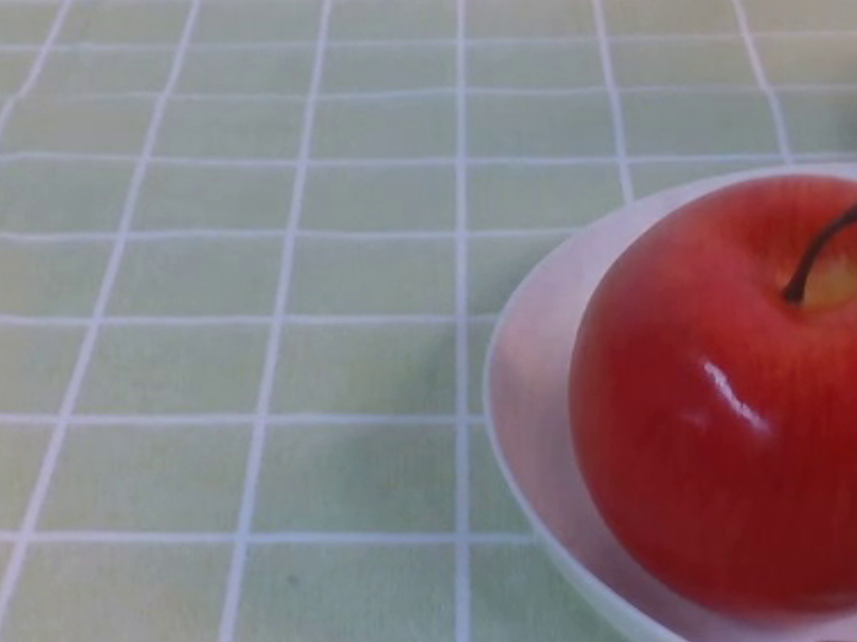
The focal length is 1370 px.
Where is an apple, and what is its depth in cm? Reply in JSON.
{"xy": [803, 404], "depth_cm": 22.4}
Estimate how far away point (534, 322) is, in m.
0.329
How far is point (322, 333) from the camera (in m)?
0.355
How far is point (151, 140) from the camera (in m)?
0.435
